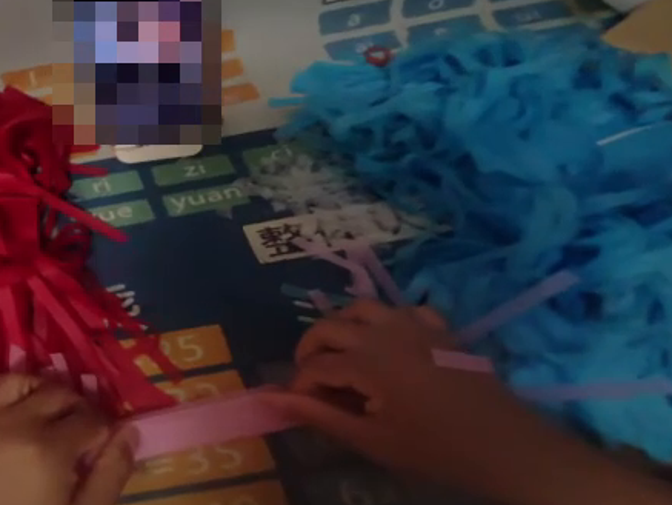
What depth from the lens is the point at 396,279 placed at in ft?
1.16

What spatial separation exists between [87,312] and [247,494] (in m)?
0.16

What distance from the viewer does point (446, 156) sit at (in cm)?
38.2

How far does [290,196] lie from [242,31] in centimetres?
20.2

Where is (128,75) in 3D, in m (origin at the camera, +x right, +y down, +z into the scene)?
(-0.154, -0.192, 0.362)

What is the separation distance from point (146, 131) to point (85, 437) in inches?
11.58

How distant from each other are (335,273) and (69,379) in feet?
0.63

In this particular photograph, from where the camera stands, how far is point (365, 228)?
0.37 metres

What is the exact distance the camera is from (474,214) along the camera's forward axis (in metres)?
0.38

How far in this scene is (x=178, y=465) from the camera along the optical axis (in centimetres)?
26.7

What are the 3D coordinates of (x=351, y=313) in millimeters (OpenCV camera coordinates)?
(7, 47, 317)

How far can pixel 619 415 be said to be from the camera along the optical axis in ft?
1.17

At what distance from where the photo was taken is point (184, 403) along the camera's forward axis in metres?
0.28

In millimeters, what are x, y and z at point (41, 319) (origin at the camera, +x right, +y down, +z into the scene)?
(-170, 58, 262)

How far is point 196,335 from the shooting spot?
11.95 inches

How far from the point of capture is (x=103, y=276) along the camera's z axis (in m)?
0.30
